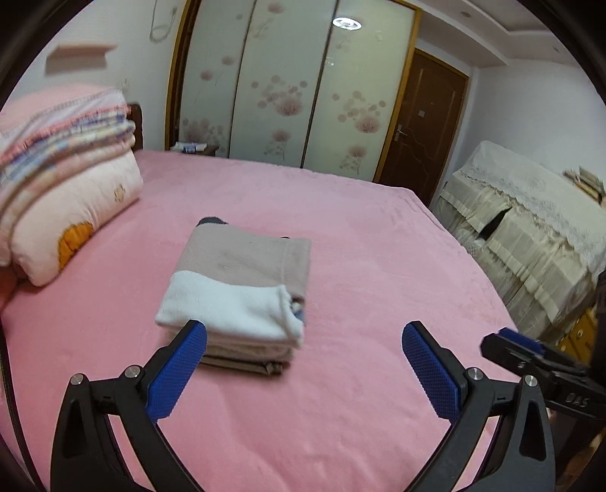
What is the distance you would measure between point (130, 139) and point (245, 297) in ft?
2.480

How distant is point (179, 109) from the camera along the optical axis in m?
1.746

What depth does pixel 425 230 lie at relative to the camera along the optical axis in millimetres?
1050

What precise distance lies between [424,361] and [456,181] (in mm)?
2252

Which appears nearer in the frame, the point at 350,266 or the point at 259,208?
the point at 350,266

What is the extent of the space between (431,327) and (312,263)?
1.316ft

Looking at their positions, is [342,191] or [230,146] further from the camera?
[230,146]

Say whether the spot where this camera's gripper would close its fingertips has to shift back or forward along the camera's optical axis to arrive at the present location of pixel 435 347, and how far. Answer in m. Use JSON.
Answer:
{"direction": "back", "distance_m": 0.046}

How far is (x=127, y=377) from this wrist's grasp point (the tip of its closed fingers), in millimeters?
97

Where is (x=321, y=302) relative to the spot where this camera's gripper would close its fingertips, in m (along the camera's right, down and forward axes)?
(0.050, 0.081, 0.455)

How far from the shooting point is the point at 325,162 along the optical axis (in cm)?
204.0

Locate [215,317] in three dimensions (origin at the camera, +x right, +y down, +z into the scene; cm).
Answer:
(-13.1, 9.2, 32.9)

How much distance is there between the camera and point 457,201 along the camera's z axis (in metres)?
1.639

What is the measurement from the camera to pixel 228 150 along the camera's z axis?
6.639 ft

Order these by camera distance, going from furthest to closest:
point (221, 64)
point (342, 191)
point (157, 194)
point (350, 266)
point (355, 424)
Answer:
point (221, 64)
point (342, 191)
point (157, 194)
point (350, 266)
point (355, 424)

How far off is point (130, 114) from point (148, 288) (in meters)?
1.439

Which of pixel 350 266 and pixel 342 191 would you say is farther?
pixel 342 191

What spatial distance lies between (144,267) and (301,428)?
1.885ft

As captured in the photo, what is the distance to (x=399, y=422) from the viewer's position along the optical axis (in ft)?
1.084

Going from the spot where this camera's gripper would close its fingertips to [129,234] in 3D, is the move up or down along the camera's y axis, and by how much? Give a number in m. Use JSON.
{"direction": "up", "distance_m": 0.116}

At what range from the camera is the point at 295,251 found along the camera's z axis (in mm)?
471

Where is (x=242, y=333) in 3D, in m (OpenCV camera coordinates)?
(-0.091, 0.116, 0.333)

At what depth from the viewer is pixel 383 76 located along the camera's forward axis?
4.911 feet

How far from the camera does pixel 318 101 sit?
1708mm

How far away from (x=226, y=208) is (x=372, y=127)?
5.282 feet

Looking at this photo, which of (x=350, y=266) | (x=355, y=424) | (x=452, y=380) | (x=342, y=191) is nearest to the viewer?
(x=452, y=380)

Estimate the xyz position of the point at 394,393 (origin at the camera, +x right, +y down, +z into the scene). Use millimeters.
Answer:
(184, 275, 385)
